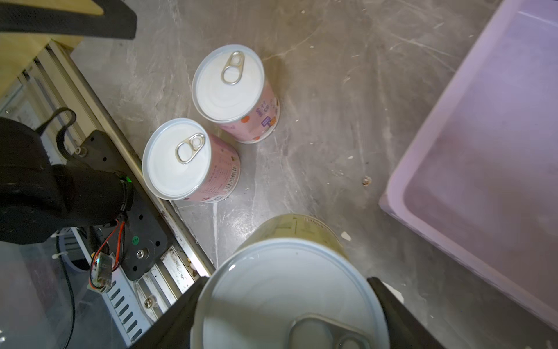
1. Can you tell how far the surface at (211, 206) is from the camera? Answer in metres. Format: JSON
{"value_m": 0.235}
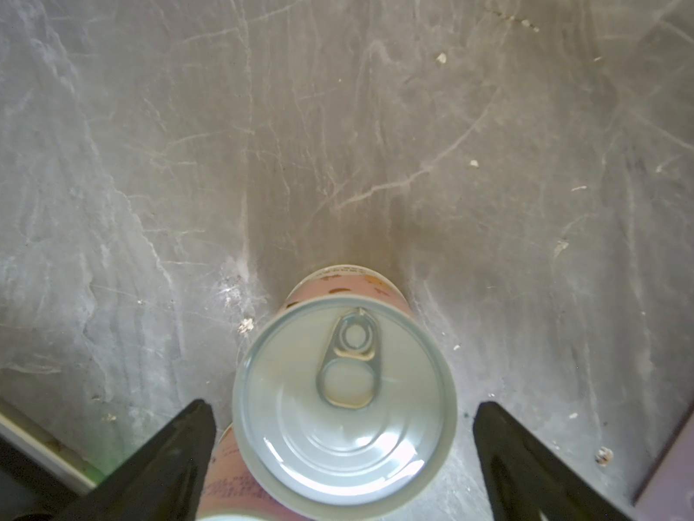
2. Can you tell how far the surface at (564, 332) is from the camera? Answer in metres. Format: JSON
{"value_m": 0.159}
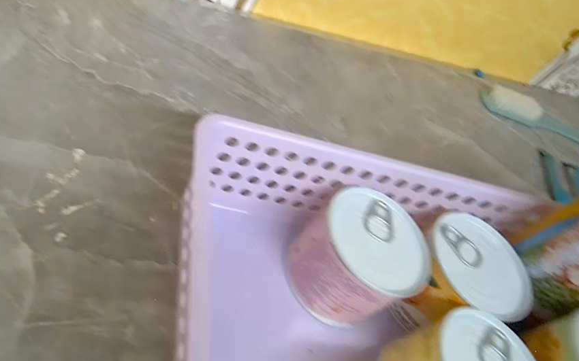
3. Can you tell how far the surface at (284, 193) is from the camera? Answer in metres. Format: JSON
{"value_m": 0.349}
